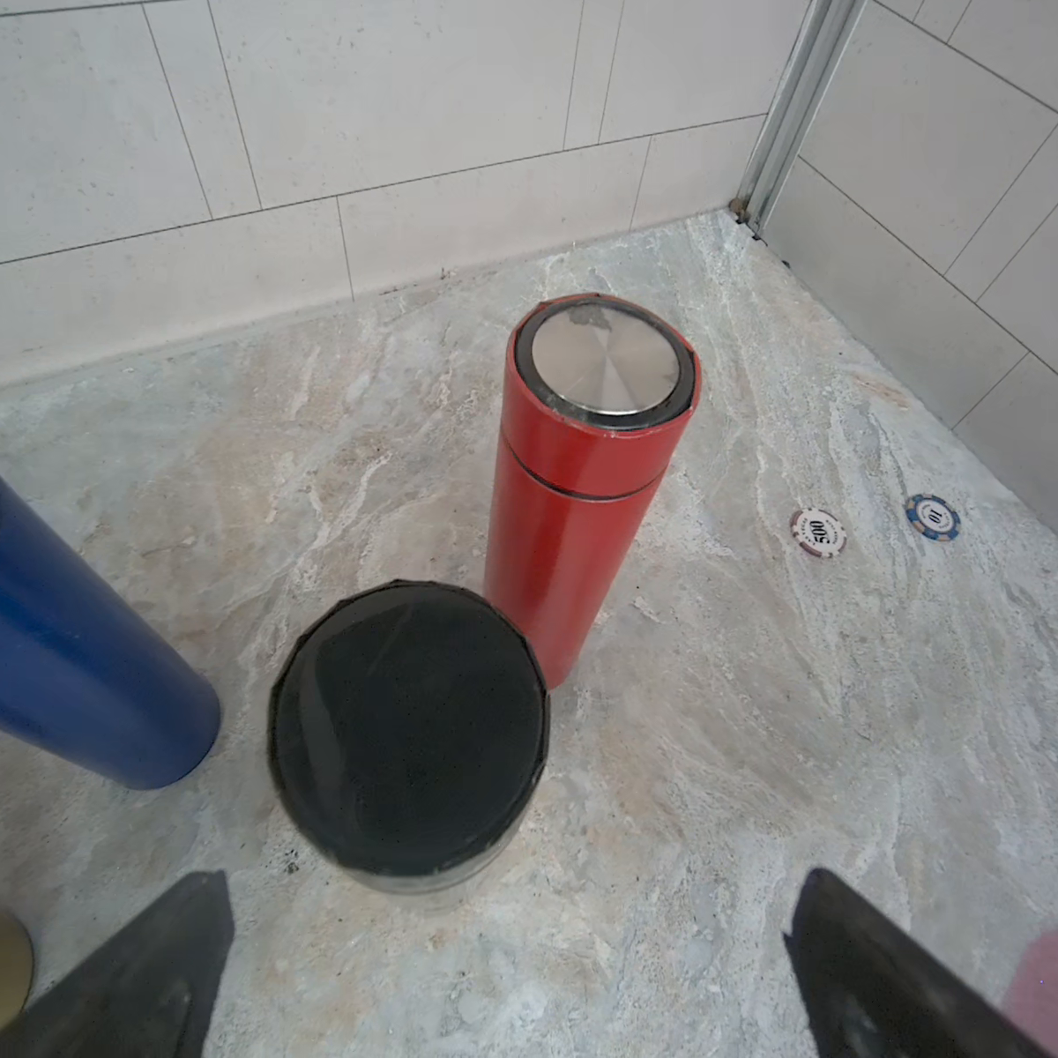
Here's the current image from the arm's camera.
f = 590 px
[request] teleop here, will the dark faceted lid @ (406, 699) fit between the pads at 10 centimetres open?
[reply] yes
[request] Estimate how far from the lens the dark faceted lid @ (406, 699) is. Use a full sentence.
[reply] The distance from the camera to the dark faceted lid @ (406, 699) comes out to 13.1 centimetres.
